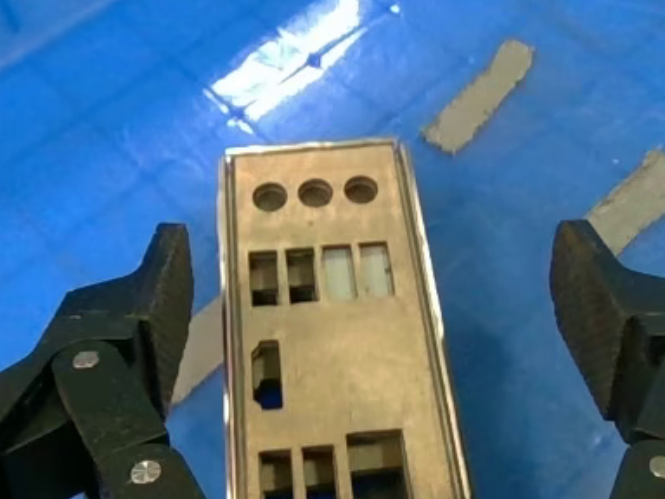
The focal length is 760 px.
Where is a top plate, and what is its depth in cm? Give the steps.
Pixel: (329, 364)
Edge pixels: (225, 366), (443, 353)
Apparent size = √((443 - 225)² + (366 - 353)²) = 218 px
Physical size ≈ 4.4 cm
Distance from the camera = focal length × physical size / apparent size = 760 × 4.4 / 218 = 15.3 cm
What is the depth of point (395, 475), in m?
0.146
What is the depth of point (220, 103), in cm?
20.9
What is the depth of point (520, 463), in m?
0.157
